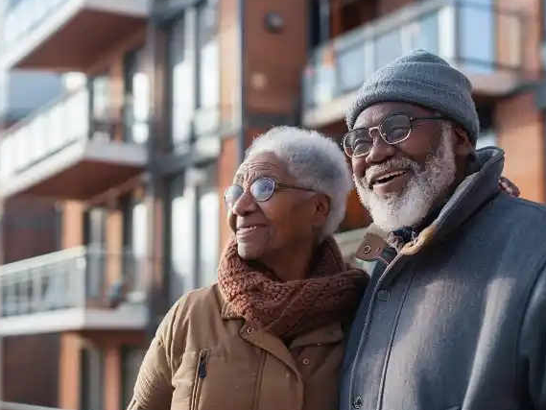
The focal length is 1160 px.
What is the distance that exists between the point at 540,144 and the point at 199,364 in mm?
9808

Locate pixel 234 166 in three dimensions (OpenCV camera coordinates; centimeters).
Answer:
(-54, -54, 1634)

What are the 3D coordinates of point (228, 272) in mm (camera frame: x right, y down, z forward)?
(-134, 204, 3517)

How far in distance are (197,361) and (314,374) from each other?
34cm

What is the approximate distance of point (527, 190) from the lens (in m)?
12.6

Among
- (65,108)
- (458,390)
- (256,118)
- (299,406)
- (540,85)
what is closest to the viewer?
(458,390)

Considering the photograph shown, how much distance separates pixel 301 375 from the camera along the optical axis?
3.33 meters

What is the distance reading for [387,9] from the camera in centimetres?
1622

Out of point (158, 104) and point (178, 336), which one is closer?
point (178, 336)

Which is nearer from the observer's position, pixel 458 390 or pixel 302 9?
pixel 458 390

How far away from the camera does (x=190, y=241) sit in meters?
17.8

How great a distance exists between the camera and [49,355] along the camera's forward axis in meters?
28.7

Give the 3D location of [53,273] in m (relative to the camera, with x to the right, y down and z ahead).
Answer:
(-3.77, 1.17, 19.84)

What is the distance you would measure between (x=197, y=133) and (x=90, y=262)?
2.90 m

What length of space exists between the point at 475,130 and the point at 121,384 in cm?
1803

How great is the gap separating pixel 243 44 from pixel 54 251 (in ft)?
47.9

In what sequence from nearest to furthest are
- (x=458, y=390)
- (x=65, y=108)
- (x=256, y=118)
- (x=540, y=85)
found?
(x=458, y=390) < (x=540, y=85) < (x=256, y=118) < (x=65, y=108)

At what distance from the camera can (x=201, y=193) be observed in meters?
17.6

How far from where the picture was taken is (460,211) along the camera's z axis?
2.80 metres

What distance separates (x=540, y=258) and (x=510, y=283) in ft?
0.29

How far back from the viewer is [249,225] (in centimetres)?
358

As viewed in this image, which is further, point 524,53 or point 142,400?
point 524,53

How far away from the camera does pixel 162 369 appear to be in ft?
11.6
